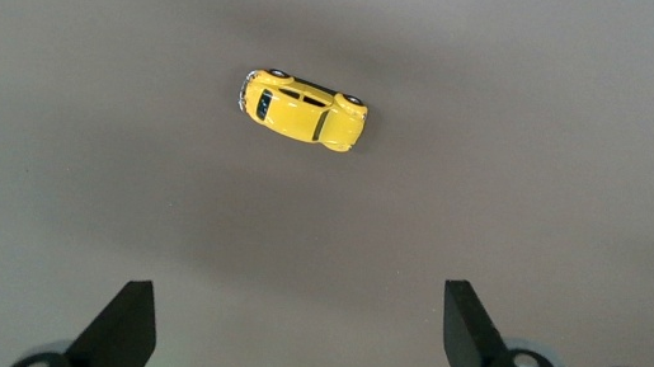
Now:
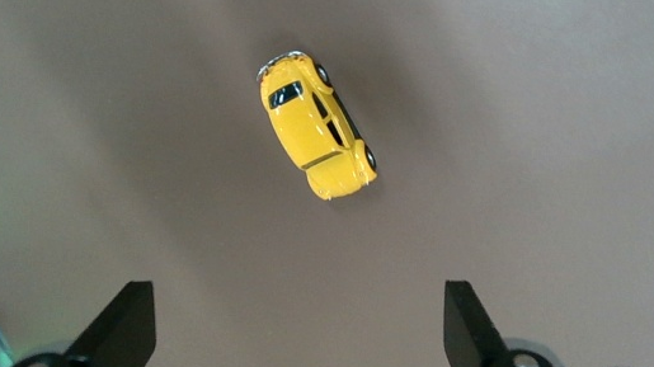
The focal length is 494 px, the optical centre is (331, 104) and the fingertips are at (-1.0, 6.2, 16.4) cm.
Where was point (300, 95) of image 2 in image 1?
[273, 97]
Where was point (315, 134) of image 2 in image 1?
[302, 112]
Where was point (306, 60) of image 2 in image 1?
[260, 73]
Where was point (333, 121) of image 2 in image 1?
[306, 95]
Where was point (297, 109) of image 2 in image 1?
[279, 107]
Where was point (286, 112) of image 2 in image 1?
[274, 114]
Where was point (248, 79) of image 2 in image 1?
[239, 116]
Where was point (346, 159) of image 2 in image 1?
[336, 112]
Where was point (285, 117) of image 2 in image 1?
[275, 118]
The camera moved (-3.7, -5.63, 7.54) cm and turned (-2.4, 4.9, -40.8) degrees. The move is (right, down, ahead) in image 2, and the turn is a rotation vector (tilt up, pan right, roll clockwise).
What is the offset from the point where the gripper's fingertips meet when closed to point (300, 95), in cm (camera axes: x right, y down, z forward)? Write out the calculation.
Same point in image 1: (273, 97)
Lens distortion: small
Corrected for the turn = (273, 97) rotated by (2.4, -4.9, 40.8) degrees = (259, 26)
Parallax in y = 26 - 95 = -69 px
Pixels from centre = 26 - 104 = -78 px
Depth = (focal length · move down - pixels from centre · move ahead) / parallax = (494 · (-5.63) - (-78) · 7.54) / (-69) = (-2781.22 - (-588.12)) / (-69) = -2193.1 / (-69) = 31.8 cm
Right of the camera = (x - centre x) · depth / focal length = (300 - 331) · 31.8 / 494 = -2.0 cm
Down from the camera = (y - centre y) · depth / focal length = (95 - 104) · 31.8 / 494 = -0.6 cm
From the fingertips = (right, down, depth) - fingertips = (-2.0, -0.6, 31.8) - (-1.0, 6.2, 16.4) = (-1.0, -6.8, 15.4) cm
Would closing now pinch that exact spot? no
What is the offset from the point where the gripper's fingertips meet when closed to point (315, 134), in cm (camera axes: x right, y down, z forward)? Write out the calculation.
Same point in image 1: (302, 112)
Lens distortion: small
Corrected for the turn = (302, 112) rotated by (2.4, -4.9, 40.8) degrees = (272, 57)
Parallax in y = 57 - 134 = -77 px
Pixels from centre = 57 - 104 = -47 px
Depth = (focal length · move down - pixels from centre · move ahead) / parallax = (494 · (-5.63) - (-47) · 7.54) / (-77) = (-2781.22 - (-354.38)) / (-77) = -2426.84 / (-77) = 31.5 cm
Right of the camera = (x - centre x) · depth / focal length = (315 - 331) · 31.5 / 494 = -1.0 cm
Down from the camera = (y - centre y) · depth / focal length = (134 - 104) · 31.5 / 494 = 1.9 cm
From the fingertips = (right, down, depth) - fingertips = (-1.0, 1.9, 31.5) - (-1.0, 6.2, 16.4) = (0.0, -4.3, 15.1) cm
Would closing now pinch that exact spot? no
